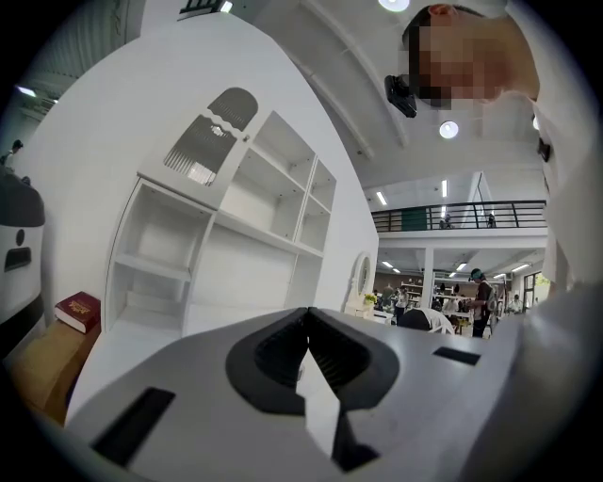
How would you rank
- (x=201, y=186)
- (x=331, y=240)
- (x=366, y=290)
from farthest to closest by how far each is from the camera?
(x=366, y=290)
(x=331, y=240)
(x=201, y=186)

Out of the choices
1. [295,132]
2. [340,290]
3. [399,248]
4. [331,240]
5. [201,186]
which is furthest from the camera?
[399,248]

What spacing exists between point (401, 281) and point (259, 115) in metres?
8.261

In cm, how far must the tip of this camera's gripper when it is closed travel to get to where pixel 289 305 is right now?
98.1

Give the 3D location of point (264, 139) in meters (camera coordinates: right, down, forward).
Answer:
(-0.268, -0.658, 0.810)

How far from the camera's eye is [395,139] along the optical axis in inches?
150.91

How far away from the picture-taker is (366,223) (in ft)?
6.784

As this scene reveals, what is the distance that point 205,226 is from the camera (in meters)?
0.457

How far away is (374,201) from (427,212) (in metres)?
2.588

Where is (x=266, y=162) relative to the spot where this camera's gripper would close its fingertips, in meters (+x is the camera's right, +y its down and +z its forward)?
(-0.192, -0.419, 0.505)

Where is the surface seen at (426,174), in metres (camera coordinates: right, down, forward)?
(4.055, -2.155, 3.640)

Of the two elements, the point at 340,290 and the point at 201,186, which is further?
the point at 340,290

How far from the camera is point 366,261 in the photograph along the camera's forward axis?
1981mm

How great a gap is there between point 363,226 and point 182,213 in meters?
2.032

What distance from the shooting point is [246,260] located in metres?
0.807

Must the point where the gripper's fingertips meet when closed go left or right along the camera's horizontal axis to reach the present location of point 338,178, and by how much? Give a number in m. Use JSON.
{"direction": "right", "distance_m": 0.376}

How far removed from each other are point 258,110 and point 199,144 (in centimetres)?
35.5

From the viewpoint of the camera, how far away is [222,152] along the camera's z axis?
0.440 meters

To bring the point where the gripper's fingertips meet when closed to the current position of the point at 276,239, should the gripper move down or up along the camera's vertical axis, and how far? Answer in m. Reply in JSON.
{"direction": "up", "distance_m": 0.050}

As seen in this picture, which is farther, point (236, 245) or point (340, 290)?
point (340, 290)

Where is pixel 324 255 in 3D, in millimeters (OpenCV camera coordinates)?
(133, 112, 943)

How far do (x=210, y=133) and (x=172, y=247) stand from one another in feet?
1.679

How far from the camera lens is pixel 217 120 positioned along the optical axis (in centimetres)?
40.2

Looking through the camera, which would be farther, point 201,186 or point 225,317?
point 225,317

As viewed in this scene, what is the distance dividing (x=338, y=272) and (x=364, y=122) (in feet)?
16.385

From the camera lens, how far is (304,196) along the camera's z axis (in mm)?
794

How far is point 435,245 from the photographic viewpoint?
299.6 cm
